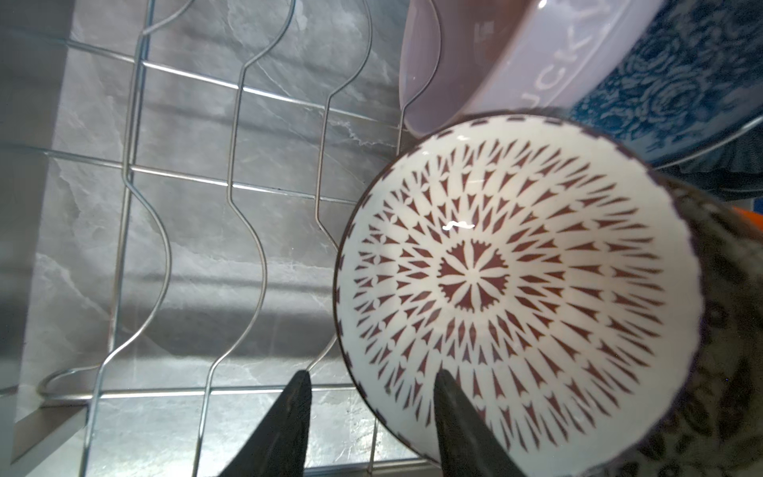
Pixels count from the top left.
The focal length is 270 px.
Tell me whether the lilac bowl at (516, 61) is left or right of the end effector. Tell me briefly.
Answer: Should be right.
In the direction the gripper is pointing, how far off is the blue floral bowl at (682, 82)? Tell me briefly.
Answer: Something like 9.4 cm.
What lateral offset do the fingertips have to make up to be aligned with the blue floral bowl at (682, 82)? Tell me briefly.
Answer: 15.8 cm to the right, roughly.
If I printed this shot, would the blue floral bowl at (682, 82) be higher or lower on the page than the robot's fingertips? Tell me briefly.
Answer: The blue floral bowl at (682, 82) is higher in the shot.
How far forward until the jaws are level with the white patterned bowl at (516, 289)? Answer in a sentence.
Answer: It's 4.0 cm.
